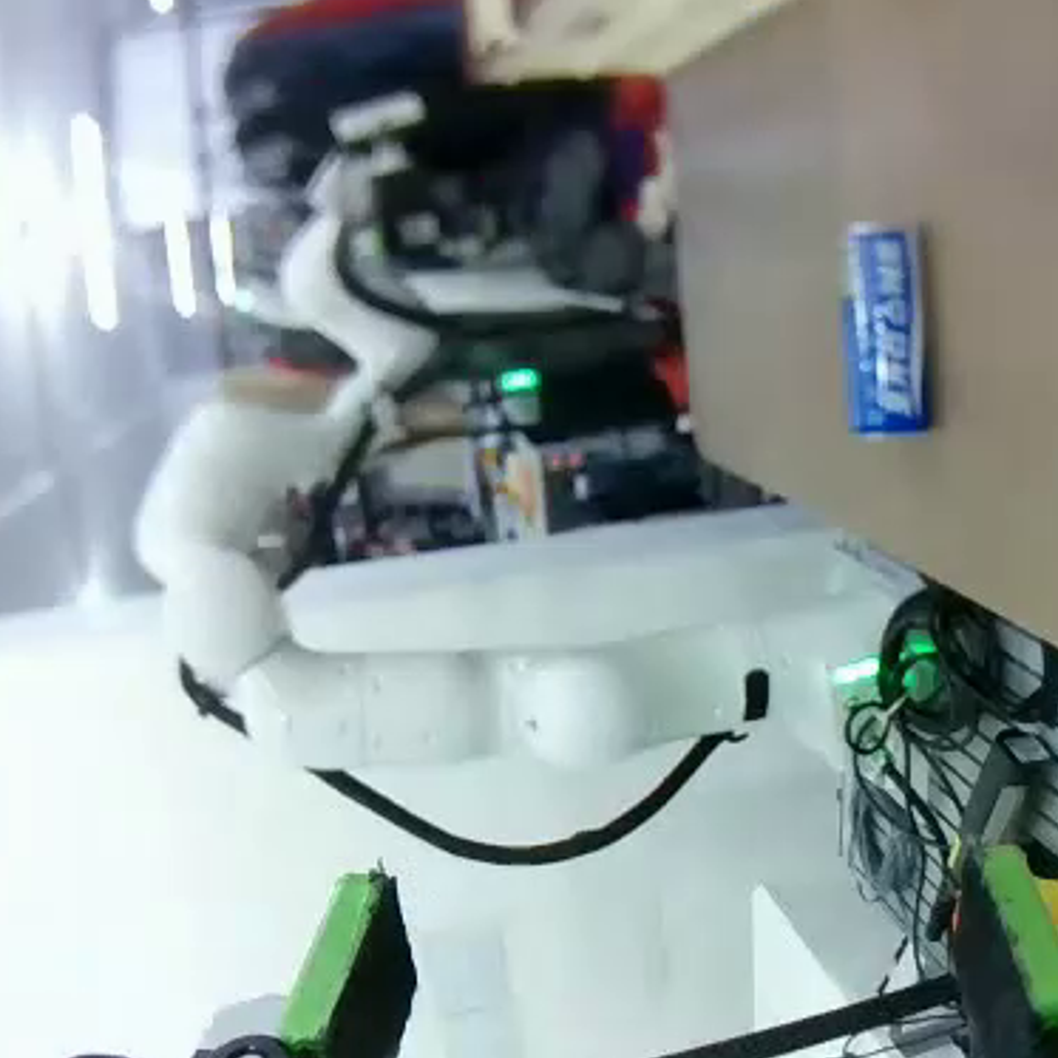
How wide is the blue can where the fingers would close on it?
4.9 cm.
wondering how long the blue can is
12.9 cm.
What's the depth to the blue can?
60.4 cm.
